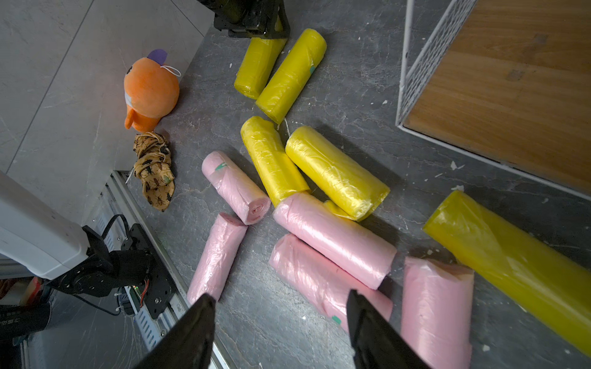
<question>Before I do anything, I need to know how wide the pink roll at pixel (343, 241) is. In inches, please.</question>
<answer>1.8 in</answer>
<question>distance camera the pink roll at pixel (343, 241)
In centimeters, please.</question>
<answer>22.4 cm</answer>
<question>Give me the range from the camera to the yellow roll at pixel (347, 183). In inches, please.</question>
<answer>9.2 in</answer>
